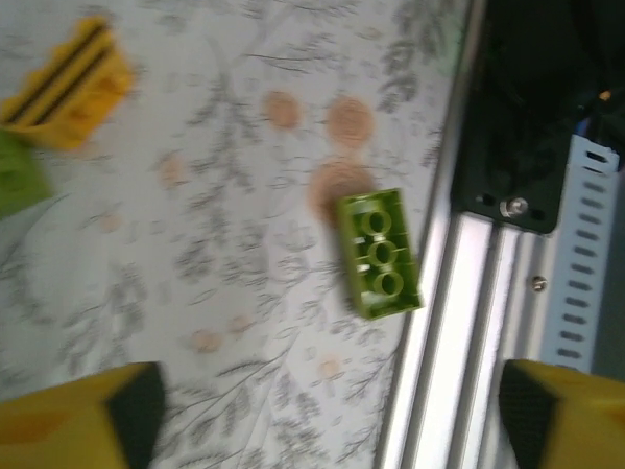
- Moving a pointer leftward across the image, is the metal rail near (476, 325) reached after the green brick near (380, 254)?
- No.
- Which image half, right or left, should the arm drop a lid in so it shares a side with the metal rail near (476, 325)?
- Right.
